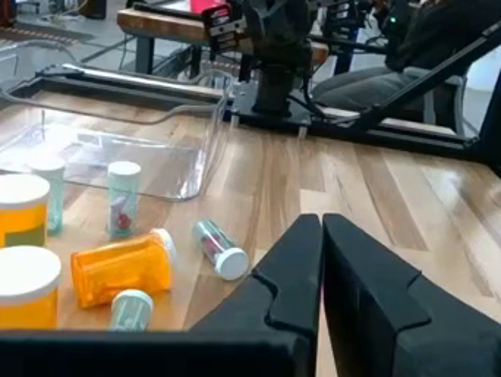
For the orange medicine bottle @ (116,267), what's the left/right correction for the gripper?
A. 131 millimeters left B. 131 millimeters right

A.

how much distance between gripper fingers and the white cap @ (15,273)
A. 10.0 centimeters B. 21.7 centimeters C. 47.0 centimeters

B.

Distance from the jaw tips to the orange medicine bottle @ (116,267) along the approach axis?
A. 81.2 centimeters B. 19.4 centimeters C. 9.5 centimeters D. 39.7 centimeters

B.

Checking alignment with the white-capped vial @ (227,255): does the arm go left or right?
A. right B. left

B.

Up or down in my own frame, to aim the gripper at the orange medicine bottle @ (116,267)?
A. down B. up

A.

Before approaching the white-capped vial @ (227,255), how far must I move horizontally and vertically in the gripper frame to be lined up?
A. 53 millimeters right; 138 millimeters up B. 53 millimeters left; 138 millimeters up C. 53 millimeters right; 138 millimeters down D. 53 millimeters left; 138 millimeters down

D.

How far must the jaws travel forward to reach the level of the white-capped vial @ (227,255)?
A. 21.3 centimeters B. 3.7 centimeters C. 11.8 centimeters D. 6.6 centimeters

A.

